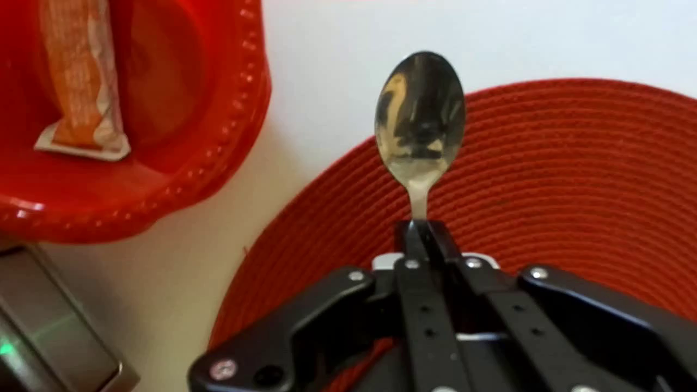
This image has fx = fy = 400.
From this vantage point, how far off is the round red mat at <555, 196>? Measure in millimetres. No need to be exact.
197
Work out how far the metal spoon at <420, 117> is from the camera's viewpoint. Measure in millimetres. No need to be exact.
156
distance from camera to the wrapped packet at <81, 81>? Measure in millimetres. No need to be exact.
172
How far away from the viewer does the red bowl at <231, 126> sit? Measure in millimetres. No need to be exact.
144
Please report the distance between the lens and the point at <161, 87>. Measure in millimetres. No need to be exact.
185
How far is the point at <546, 373> from where the picture was taken? Measure in millimetres. No need to be exact.
74
